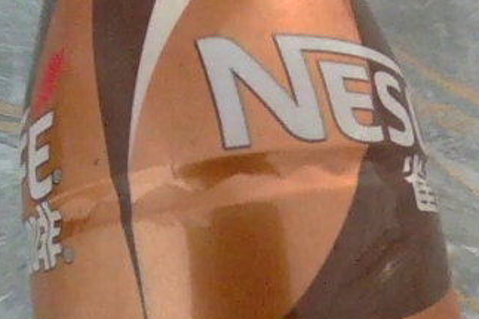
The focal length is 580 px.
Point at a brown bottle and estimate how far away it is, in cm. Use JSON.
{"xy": [246, 257], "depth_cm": 5.8}
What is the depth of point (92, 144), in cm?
6.3
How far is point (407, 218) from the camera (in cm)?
6.8
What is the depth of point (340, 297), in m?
0.06
